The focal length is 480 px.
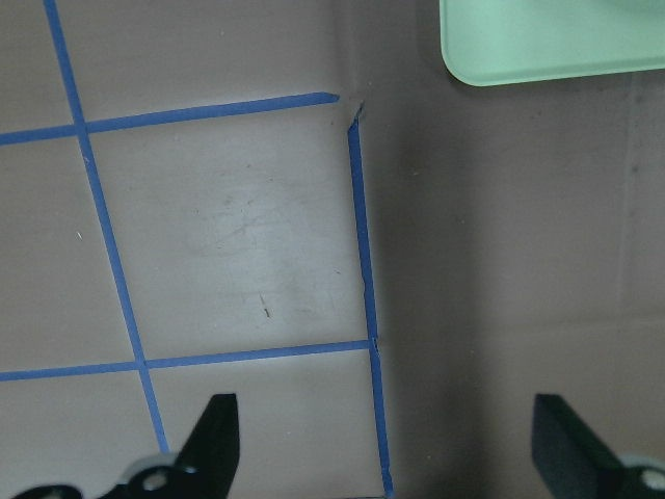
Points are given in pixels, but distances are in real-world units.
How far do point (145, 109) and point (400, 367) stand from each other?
342 millimetres

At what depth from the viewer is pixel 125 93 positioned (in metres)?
0.417

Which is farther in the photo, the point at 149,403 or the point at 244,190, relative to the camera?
the point at 149,403

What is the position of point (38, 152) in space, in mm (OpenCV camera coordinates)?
(-269, -87, 433)

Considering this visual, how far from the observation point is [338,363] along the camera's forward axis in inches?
19.20

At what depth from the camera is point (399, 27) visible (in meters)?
0.398

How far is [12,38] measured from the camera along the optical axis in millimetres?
406

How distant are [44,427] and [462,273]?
47.3 cm

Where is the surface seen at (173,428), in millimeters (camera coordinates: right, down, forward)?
(-176, 193, 515)

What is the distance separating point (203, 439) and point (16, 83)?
1.408 feet

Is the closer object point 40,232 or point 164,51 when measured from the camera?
point 164,51

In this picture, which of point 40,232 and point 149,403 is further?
point 149,403

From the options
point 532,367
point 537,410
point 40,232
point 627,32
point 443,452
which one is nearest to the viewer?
point 537,410

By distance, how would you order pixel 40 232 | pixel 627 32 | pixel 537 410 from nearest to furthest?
pixel 537 410 < pixel 627 32 < pixel 40 232

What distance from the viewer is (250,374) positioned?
493mm

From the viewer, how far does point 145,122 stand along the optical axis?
16.67 inches

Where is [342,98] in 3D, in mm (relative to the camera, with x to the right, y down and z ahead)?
(5, -130, 415)

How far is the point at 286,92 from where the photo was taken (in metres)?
0.414

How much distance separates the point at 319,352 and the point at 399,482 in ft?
0.593

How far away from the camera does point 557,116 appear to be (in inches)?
16.35

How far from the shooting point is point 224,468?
13.2 cm

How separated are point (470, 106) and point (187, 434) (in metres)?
0.436

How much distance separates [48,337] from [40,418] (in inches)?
3.96
